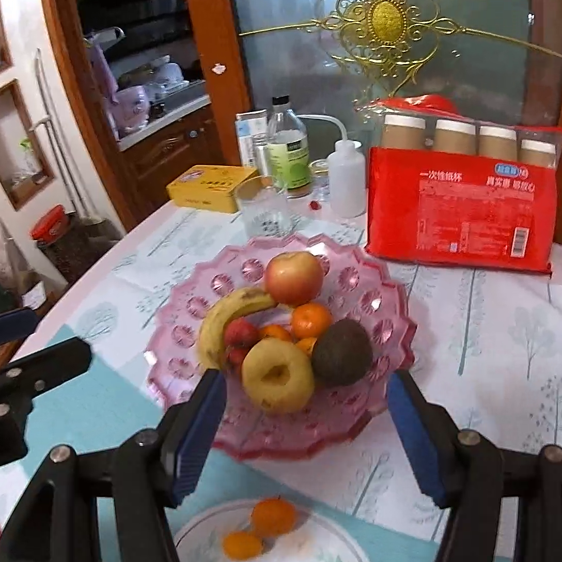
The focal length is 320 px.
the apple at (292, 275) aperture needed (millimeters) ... 66
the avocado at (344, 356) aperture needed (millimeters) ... 59
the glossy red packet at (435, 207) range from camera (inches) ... 14.5
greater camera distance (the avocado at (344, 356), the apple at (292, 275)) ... apple
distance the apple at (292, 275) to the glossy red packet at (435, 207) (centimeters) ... 20.3
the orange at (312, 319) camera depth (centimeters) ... 34.7
